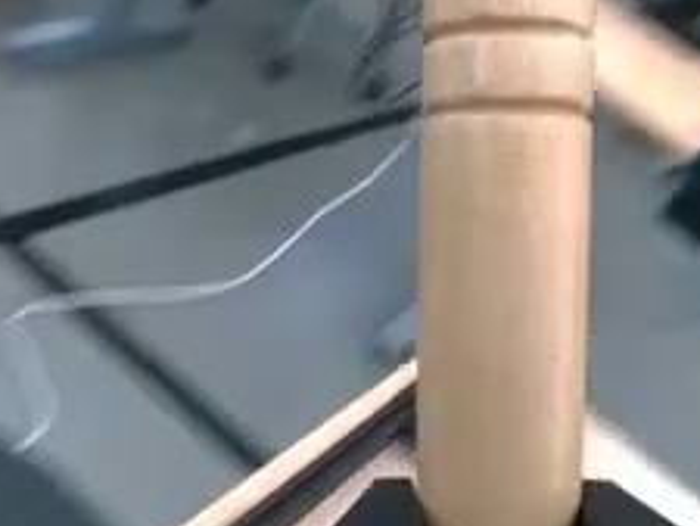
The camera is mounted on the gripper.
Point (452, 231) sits 0.1 meters from the camera.
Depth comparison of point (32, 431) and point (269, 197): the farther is point (269, 197).
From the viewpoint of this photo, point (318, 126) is 3.0 meters away.
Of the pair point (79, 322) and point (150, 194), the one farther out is point (150, 194).
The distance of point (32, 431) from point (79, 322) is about 0.3 meters.
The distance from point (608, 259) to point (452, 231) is 3.2 meters.
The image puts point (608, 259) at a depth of 3.2 meters.
